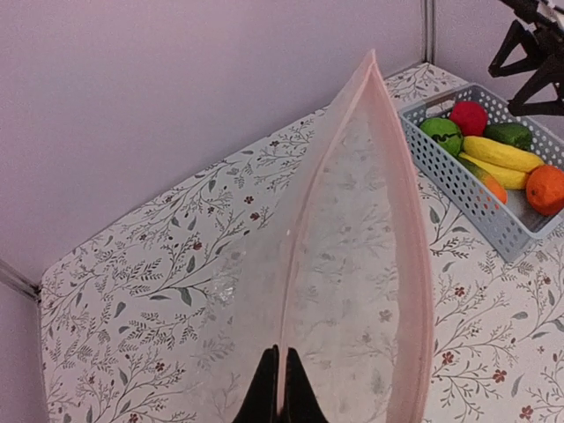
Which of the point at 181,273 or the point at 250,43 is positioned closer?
the point at 181,273

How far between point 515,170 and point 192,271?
535 millimetres

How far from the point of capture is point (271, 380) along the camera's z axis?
7.2 cm

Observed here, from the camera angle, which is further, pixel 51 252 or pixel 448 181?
pixel 51 252

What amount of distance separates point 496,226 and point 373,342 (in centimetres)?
21.9

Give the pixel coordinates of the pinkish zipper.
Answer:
(414, 264)

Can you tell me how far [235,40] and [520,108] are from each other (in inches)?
17.81

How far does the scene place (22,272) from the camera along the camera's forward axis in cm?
50.4

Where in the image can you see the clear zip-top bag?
[352, 264]

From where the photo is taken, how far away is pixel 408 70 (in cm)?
67.4

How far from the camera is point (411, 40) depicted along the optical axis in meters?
0.659

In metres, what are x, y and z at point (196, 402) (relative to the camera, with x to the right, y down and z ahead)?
(-0.106, 0.248, 0.320)

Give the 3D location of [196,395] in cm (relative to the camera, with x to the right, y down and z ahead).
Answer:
(-10.7, 24.1, 32.6)

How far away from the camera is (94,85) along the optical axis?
0.401 m

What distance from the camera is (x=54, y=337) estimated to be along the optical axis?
42.2 centimetres

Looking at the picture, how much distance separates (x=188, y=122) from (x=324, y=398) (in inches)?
19.63

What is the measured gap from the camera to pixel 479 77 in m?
0.602

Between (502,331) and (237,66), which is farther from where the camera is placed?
(237,66)

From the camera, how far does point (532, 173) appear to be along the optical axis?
344 millimetres
